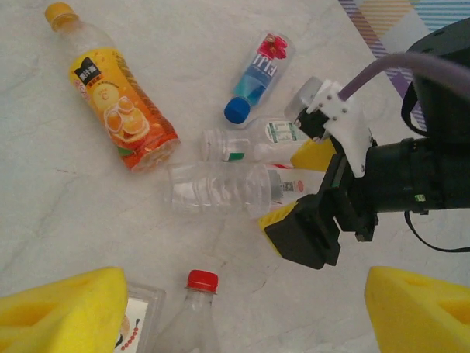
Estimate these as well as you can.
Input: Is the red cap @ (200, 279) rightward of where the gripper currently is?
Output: no
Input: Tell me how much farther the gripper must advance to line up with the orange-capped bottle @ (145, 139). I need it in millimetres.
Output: 215mm
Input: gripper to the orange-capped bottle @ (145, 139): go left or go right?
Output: left
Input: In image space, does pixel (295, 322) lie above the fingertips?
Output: no
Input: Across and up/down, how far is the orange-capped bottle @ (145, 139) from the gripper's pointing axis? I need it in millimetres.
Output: left 98mm / down 34mm
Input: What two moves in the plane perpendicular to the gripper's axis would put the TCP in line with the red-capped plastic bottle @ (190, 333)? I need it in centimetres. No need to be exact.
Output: left 5cm / down 19cm
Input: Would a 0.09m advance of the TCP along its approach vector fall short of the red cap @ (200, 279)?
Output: yes
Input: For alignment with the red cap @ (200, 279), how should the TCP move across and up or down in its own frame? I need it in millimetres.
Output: left 42mm / down 150mm
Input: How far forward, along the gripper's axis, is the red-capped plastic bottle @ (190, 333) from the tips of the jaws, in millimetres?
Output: 117mm
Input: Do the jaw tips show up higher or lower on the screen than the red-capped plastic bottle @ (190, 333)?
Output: higher
